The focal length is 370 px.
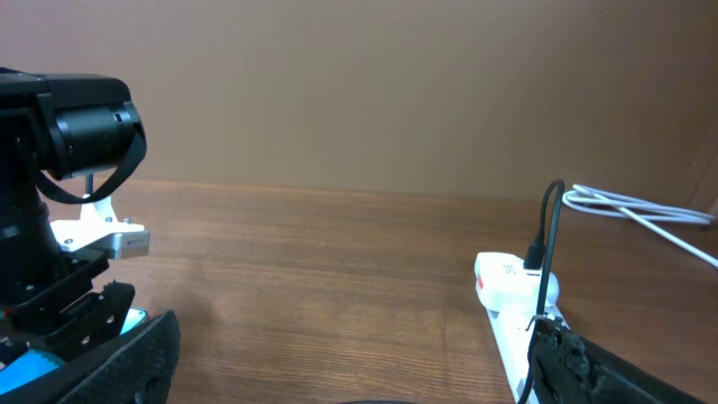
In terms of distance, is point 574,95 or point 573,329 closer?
point 573,329

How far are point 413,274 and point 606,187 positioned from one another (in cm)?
41.8

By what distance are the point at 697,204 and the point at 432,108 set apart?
1.581ft

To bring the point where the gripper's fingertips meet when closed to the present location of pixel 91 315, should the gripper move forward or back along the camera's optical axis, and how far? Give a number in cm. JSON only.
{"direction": "forward", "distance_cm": 14.3}

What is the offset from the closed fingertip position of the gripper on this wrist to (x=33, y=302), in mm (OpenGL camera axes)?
(-188, -24, -115)

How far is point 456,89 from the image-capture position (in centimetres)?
56.2

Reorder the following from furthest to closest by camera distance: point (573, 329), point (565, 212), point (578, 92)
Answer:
point (565, 212) > point (578, 92) > point (573, 329)

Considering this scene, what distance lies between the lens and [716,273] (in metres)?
0.45

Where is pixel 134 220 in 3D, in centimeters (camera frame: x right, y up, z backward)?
(-32.4, -2.9, -52.8)

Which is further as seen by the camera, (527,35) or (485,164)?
(485,164)

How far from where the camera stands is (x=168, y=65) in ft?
1.89

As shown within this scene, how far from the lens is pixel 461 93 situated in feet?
1.85

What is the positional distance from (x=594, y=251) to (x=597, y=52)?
0.29 metres

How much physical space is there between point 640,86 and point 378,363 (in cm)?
56.1

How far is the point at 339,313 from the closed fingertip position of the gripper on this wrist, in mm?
285

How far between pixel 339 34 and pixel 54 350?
1.614ft

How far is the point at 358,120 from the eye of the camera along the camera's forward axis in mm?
594

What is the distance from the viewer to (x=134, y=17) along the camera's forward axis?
0.55 m

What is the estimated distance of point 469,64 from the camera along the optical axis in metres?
0.54

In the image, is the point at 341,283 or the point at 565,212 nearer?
the point at 341,283

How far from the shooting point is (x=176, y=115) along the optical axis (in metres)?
0.61

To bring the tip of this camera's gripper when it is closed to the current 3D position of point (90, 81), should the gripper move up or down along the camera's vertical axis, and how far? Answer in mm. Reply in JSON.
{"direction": "up", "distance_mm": 111}

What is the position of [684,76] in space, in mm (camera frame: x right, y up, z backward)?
(484, 182, -530)

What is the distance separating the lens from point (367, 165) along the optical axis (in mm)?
626

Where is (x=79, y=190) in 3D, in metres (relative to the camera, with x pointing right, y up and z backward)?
(-0.463, 0.018, -0.604)

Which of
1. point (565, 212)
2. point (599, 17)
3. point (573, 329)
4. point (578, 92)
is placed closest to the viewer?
point (573, 329)

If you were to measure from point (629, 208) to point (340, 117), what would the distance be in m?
0.49
